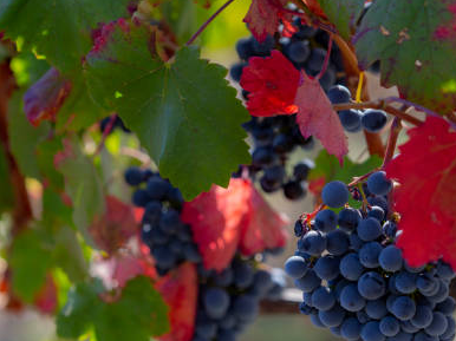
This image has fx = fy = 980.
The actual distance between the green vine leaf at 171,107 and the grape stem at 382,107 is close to four inches.
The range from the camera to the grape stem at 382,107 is nineteen inches.
